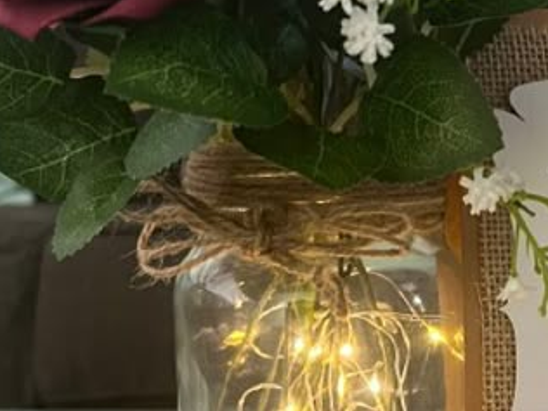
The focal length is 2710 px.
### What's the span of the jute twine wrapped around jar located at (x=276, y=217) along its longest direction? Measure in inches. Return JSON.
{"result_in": 3.4}

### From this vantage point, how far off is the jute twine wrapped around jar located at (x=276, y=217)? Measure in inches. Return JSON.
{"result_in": 30.4}

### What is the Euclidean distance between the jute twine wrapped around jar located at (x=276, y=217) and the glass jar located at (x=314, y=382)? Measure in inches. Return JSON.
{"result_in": 2.5}

